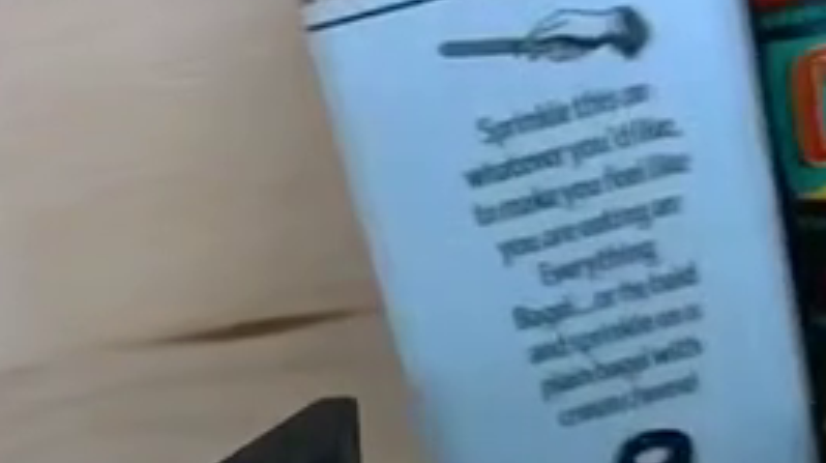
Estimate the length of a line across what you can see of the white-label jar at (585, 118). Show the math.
Actual size ~ 4.0 cm
Edge pixels: (350, 188), (752, 70)
Apparent size = sqrt((752 - 350)**2 + (188 - 70)**2) = 419 px
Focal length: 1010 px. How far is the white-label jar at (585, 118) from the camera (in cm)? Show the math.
Distance = focal length * actual size / apparent size = 1010 * 4.0 / 419 = 9.6 cm
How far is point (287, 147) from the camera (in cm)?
13.3
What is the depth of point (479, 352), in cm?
9.8
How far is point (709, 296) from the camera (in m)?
0.099
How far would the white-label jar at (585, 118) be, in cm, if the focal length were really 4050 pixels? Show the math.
Distance = focal length * actual size / apparent size = 4050 * 4.0 / 419 = 38.7 cm
